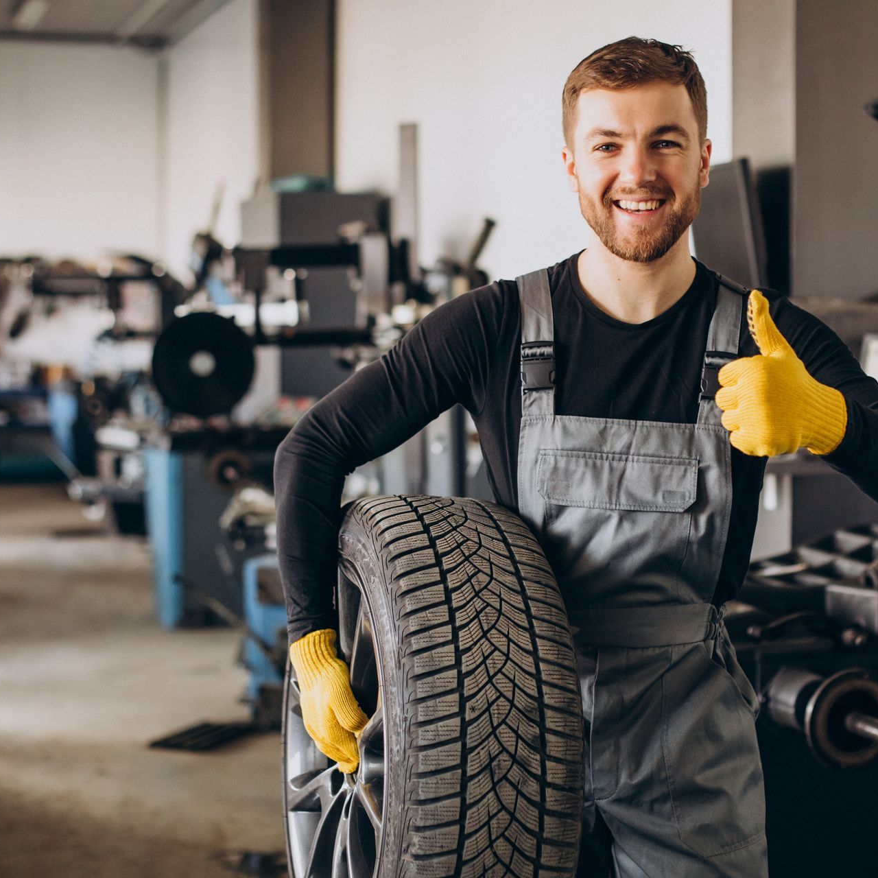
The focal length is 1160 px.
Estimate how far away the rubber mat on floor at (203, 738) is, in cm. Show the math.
Edge pixels: (150, 743), (256, 731)
True span ~ 30.8 cm
Span in the image = sqrt((256 - 150)**2 + (743 - 731)**2) = 107 px
Distance from the camera = focal length * true span / span in the image = 1160 * 30.8 / 107 = 333.9 cm
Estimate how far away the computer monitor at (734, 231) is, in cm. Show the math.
Edge pixels: (732, 160), (748, 288)
True span ~ 30.0 cm
Span in the image = sqrt((748 - 732)**2 + (288 - 160)**2) = 129 px
Distance from the camera = focal length * true span / span in the image = 1160 * 30.0 / 129 = 269.8 cm
